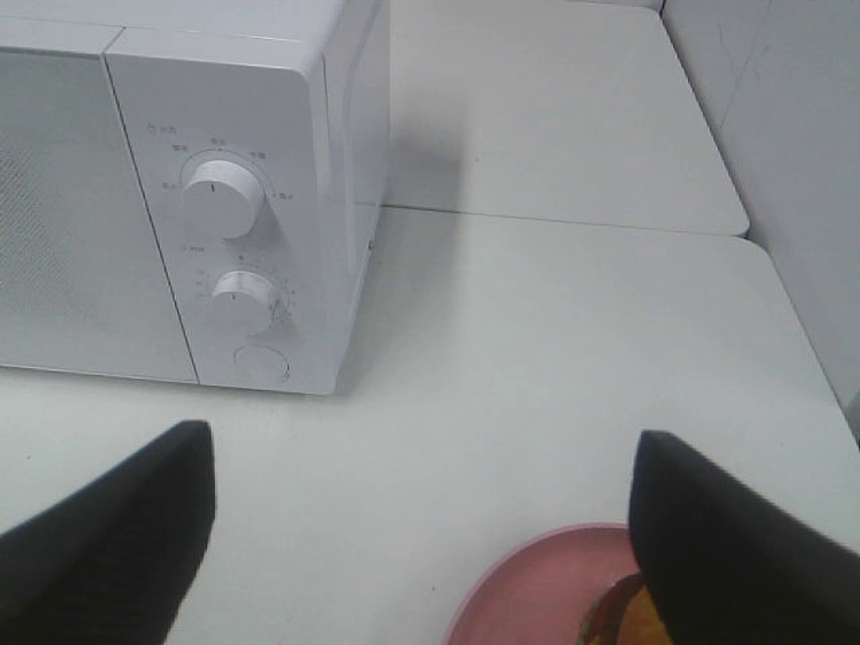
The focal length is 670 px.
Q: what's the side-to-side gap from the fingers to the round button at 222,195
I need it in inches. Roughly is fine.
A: Left: 4 in
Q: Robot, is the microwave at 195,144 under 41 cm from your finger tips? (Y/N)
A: Y
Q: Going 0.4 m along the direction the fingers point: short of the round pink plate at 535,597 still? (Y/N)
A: N
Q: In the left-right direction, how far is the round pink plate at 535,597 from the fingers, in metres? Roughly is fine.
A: Right: 0.06 m
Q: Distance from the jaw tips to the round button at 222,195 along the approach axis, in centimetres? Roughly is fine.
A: Around 23 cm
